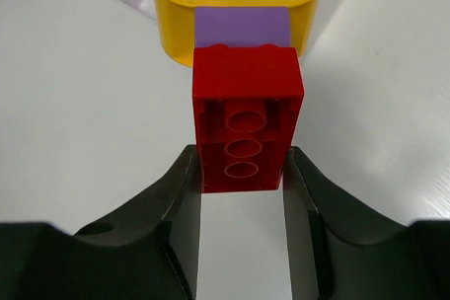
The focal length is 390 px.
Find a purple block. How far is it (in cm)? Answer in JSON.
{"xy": [231, 26], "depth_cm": 12.6}
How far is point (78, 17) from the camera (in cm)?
43.7
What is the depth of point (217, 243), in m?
0.33
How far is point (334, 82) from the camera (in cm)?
31.8
